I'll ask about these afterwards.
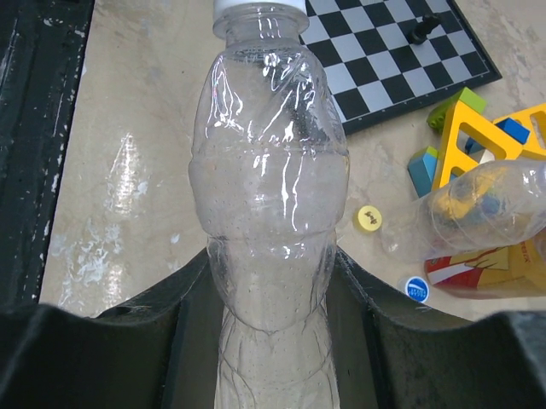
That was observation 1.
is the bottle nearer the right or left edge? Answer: right
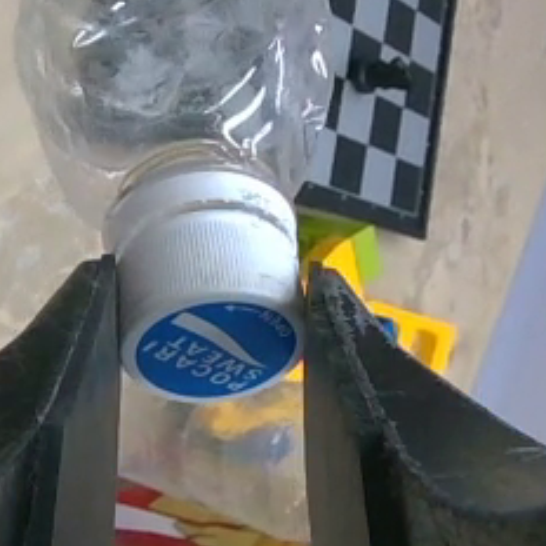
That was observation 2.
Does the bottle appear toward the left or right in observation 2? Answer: left
